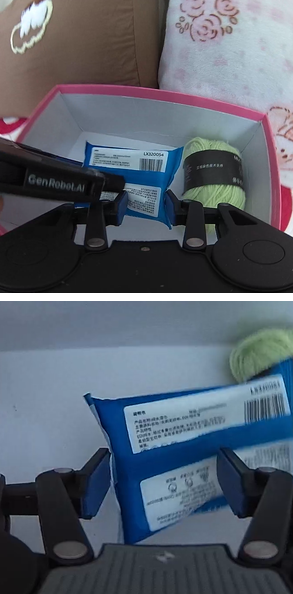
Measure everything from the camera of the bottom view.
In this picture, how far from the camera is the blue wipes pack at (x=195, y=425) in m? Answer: Maybe 0.150 m.
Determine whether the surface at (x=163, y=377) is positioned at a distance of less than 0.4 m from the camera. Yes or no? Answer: yes
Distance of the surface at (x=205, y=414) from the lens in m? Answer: About 0.150 m from the camera.
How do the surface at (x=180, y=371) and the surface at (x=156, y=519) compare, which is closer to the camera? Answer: The surface at (x=156, y=519), it seems.
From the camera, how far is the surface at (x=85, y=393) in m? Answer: Roughly 0.217 m from the viewpoint.
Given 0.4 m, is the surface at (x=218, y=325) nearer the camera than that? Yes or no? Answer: yes
